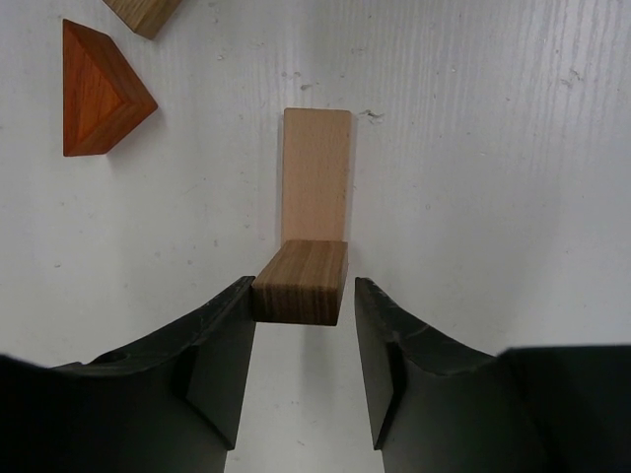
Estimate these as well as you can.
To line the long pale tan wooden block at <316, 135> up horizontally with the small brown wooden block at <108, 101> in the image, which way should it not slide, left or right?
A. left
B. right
B
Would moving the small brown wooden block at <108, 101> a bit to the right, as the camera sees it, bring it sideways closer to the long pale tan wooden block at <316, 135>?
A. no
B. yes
B
